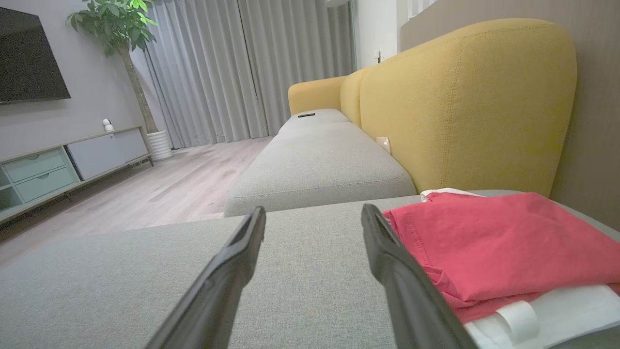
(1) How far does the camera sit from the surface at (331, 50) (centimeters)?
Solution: 333.5 cm
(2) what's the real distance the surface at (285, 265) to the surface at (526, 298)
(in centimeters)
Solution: 23.4 cm
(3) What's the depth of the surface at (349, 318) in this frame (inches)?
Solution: 8.6 in
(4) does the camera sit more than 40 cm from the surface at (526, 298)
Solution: no
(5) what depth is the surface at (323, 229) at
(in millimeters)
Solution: 367 mm
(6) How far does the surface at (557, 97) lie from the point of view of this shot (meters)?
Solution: 0.482 m
